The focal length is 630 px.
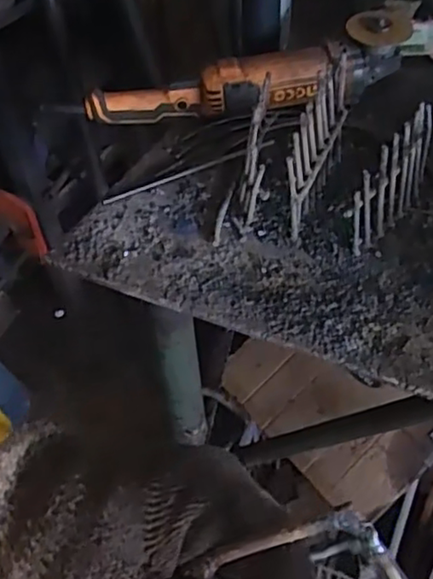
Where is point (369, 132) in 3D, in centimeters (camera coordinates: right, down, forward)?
(17.8, -18.2, 71.3)

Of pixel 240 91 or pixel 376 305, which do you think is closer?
pixel 376 305

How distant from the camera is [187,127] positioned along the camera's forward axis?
0.729m

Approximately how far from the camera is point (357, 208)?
0.559 metres

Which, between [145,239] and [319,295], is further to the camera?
[145,239]

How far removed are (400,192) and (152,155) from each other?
0.268 m

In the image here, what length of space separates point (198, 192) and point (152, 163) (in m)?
0.066

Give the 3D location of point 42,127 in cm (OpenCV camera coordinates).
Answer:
(-37.7, -35.3, 138.5)

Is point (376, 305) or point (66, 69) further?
point (66, 69)

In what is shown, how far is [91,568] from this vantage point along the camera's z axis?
22.2cm

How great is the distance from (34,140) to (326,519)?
1349 millimetres

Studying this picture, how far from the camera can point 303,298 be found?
0.546 meters

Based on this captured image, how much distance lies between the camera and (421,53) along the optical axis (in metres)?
0.785

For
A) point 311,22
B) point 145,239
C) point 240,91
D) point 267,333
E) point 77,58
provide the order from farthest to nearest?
1. point 77,58
2. point 311,22
3. point 240,91
4. point 145,239
5. point 267,333

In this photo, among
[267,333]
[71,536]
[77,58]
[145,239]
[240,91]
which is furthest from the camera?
[77,58]

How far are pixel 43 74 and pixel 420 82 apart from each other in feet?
3.507

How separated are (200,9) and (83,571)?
1.374m

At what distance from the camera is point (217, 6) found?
1.384 m

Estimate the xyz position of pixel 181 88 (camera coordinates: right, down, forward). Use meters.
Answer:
(-0.039, -0.229, 0.709)

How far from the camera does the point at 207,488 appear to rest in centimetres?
23.0

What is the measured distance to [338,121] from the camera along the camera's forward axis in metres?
0.635

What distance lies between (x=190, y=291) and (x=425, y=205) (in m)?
0.256

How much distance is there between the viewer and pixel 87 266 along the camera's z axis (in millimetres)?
585
